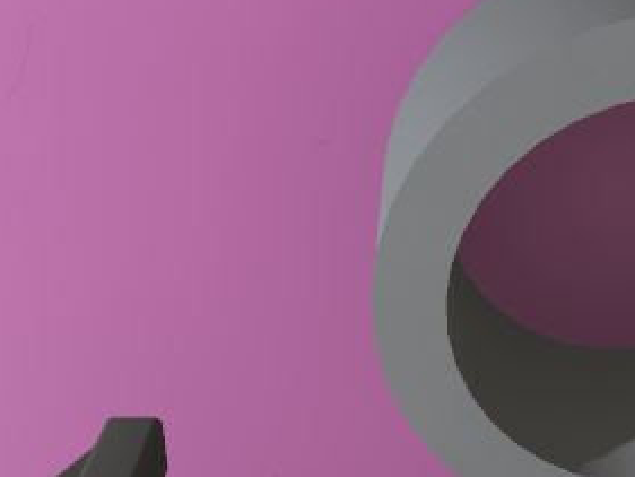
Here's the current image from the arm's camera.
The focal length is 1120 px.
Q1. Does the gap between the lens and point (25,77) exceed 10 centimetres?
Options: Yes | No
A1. Yes

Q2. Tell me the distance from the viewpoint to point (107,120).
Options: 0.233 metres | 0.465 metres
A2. 0.233 metres

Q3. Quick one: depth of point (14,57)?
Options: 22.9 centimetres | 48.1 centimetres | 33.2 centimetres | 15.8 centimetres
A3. 22.9 centimetres

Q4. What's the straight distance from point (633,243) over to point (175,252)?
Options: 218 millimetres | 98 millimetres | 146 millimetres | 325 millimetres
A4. 98 millimetres

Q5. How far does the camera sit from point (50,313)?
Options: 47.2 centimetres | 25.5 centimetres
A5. 25.5 centimetres

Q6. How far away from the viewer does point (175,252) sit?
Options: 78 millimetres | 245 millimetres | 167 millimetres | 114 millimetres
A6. 245 millimetres

